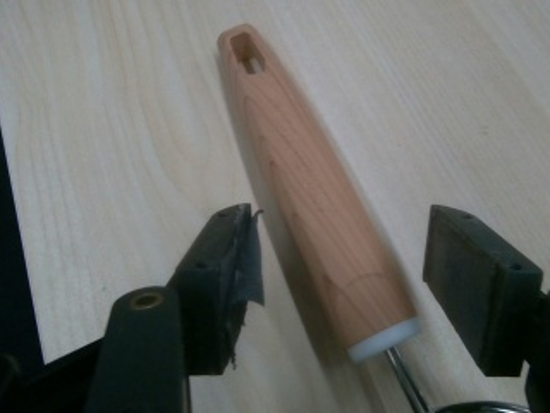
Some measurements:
**Question:** What's the spatial distance between pixel (21, 215) and the table at (543, 104), in millimeters? Just the number.
**Answer:** 192

**Question:** What's the spatial distance between pixel (385, 394) and pixel (174, 54), in millimeters? Just the number.
**Answer:** 141

**Question:** What's the spatial distance between pixel (483, 265) and pixel (346, 19), in millimeters? Just the number.
**Answer:** 121

**Question:** What's the spatial distance between pixel (229, 159) and pixel (392, 160), in millimeters? Just the number.
**Answer:** 58

**Question:** Along the viewing direction, how far away is pixel (346, 19), in millimeters? Just the number.
**Answer:** 152

**Question:** Find the distance between the table at (543, 104) and the camera. Answer in millimeters. Just the number.
**Answer:** 136

